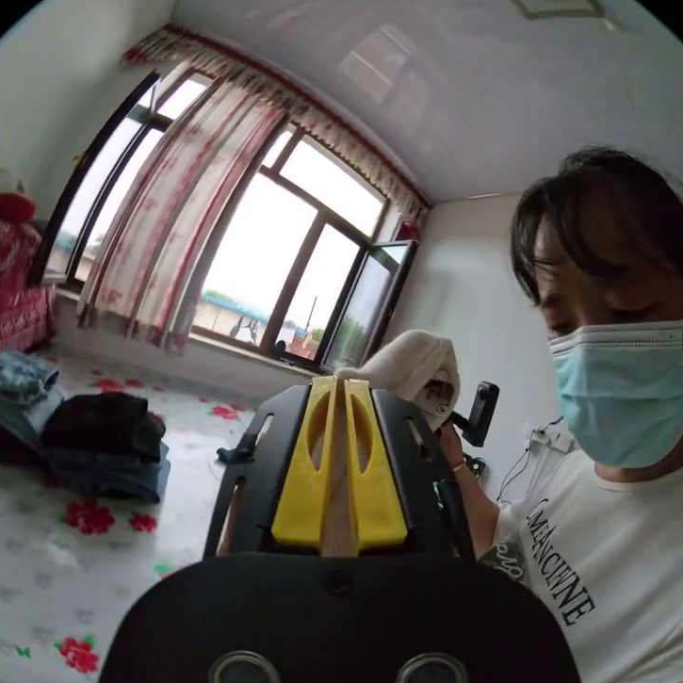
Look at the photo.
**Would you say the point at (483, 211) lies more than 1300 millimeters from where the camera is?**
yep

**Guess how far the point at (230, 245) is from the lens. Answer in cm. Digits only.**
216.0

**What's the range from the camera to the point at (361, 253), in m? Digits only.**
3.005

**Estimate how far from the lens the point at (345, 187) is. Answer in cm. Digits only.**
269.7

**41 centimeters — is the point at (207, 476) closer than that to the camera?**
nope

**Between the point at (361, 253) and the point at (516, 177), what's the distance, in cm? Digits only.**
186.6

